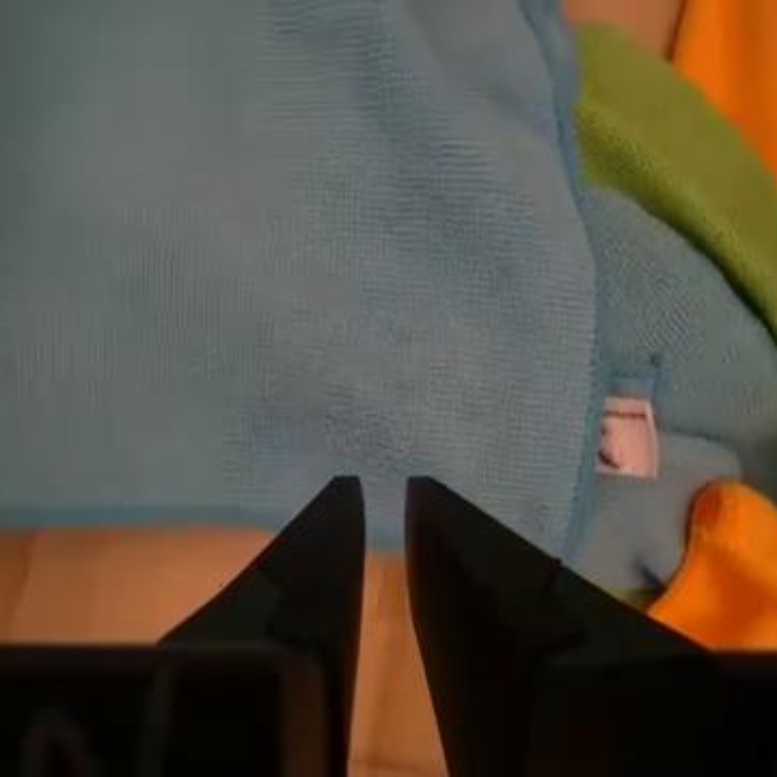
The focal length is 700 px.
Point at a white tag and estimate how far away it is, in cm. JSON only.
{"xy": [624, 460], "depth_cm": 18.2}
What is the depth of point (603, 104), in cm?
20.3
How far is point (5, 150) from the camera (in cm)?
16.4
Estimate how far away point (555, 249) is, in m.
0.17
